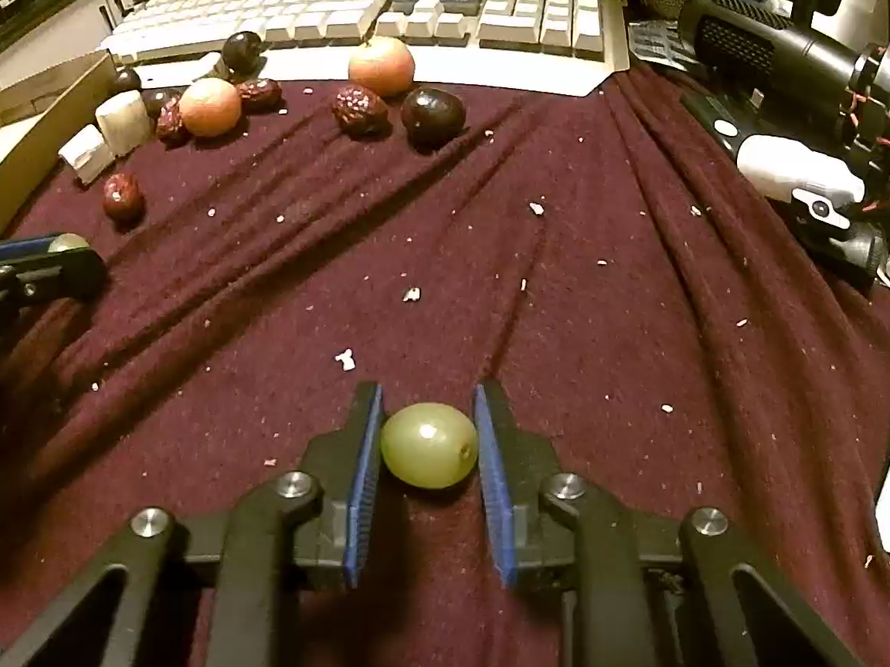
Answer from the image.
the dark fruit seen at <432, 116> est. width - 1.1in
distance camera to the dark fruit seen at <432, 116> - 7.6in
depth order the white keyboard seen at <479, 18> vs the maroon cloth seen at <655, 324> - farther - The white keyboard
